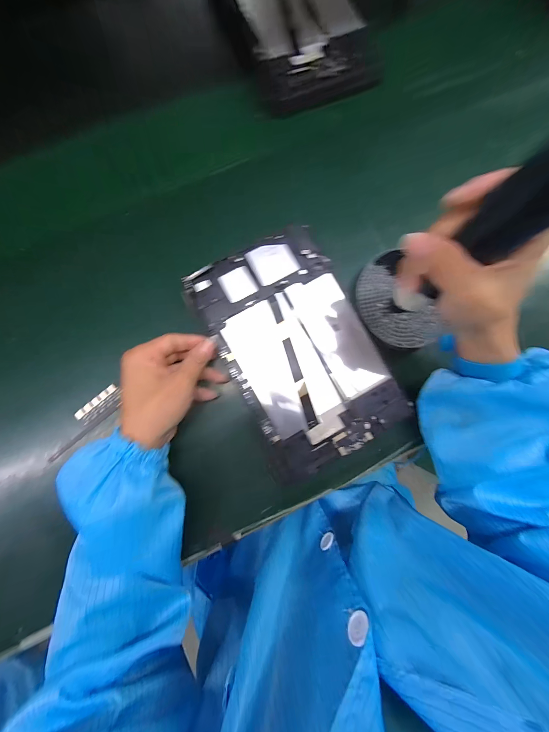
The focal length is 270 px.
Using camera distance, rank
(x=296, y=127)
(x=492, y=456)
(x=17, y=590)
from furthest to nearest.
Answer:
(x=296, y=127) > (x=17, y=590) > (x=492, y=456)

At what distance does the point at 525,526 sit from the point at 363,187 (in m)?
0.465

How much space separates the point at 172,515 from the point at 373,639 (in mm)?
171

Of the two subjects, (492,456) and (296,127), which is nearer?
(492,456)

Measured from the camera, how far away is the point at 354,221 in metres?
0.448

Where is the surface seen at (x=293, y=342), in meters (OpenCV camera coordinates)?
(0.020, -0.026, 0.289)

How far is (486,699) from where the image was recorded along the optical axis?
0.150 m

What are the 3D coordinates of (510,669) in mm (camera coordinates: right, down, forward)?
(150, 193, 173)

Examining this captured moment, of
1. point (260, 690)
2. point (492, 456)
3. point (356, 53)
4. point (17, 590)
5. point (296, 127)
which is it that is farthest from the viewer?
point (296, 127)

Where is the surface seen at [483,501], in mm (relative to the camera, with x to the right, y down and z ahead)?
(205, 133, 266)

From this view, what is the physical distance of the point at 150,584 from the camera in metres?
0.230

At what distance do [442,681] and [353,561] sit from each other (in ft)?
0.311

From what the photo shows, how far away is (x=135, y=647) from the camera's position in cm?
22.6

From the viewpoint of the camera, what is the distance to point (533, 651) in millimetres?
180

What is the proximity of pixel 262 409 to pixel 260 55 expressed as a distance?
1.367 ft

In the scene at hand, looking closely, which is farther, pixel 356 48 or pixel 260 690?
pixel 356 48

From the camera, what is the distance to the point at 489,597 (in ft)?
0.686

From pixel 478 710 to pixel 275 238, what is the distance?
37.2cm

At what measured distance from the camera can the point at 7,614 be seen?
0.885 feet

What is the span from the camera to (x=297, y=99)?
0.341 metres

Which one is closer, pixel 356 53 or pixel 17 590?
pixel 17 590

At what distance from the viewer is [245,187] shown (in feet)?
1.509

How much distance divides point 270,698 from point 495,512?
9.72 inches
